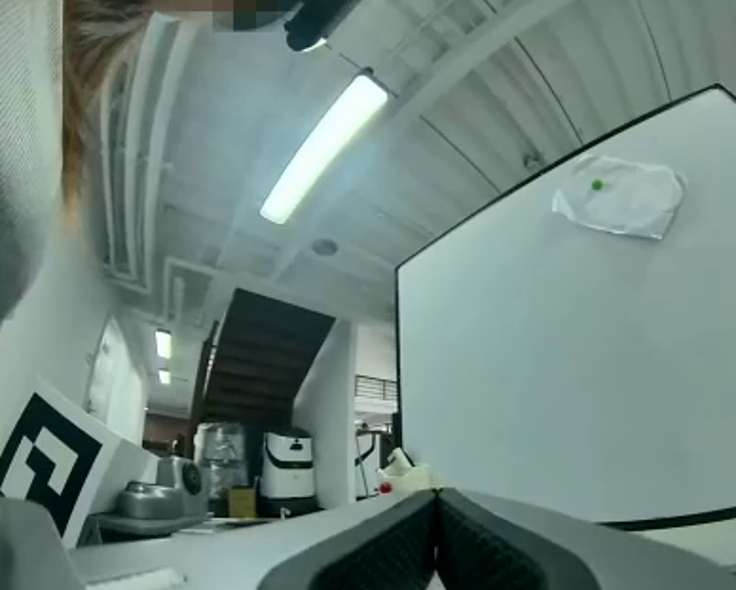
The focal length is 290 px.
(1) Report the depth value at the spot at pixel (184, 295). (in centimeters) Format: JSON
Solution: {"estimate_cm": 287}
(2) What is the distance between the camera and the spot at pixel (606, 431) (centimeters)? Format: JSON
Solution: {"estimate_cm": 33}
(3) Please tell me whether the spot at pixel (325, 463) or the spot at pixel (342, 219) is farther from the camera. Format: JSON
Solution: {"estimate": "spot at pixel (325, 463)"}
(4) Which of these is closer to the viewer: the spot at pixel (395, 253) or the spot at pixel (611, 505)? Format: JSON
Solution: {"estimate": "spot at pixel (611, 505)"}
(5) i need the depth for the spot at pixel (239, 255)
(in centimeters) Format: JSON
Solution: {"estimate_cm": 256}
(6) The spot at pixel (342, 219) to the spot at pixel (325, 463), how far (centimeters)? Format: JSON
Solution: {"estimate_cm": 239}
